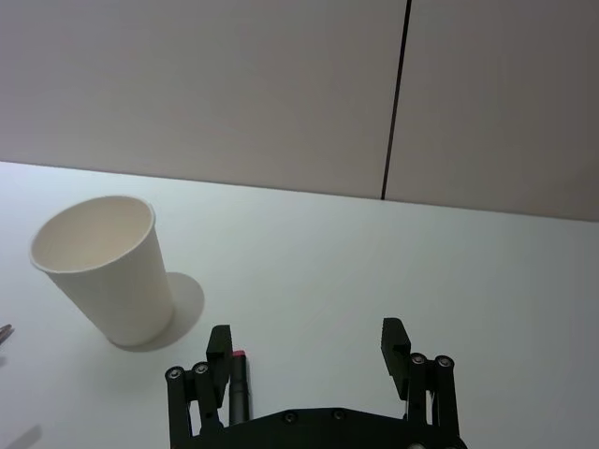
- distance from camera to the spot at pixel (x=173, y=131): 474 mm.
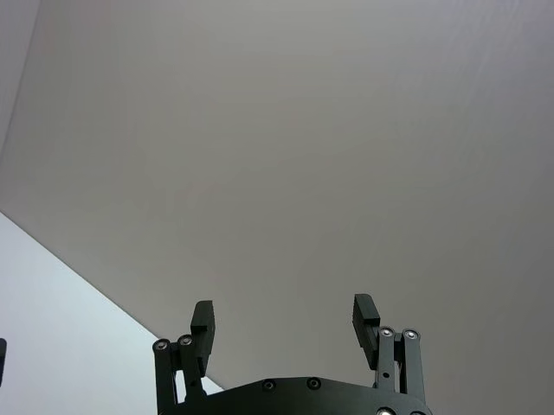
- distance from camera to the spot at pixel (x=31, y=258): 513 mm.
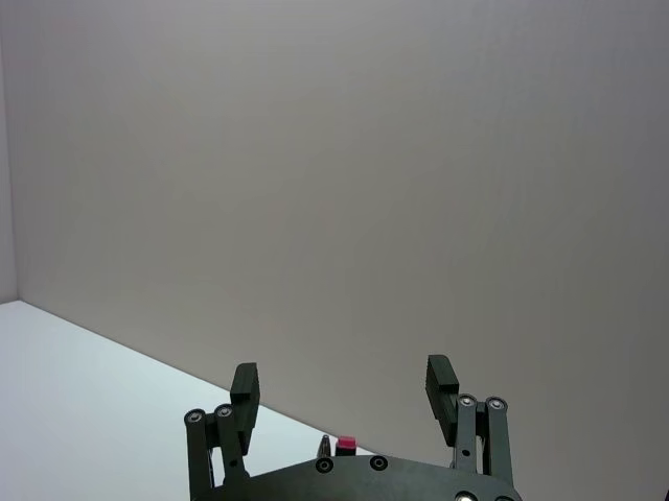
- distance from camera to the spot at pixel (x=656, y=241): 322 mm.
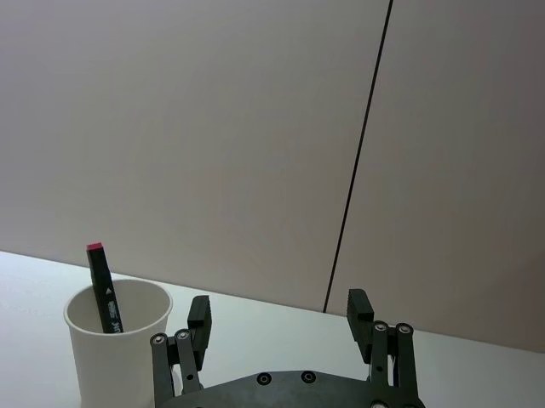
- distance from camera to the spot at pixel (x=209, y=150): 477 mm.
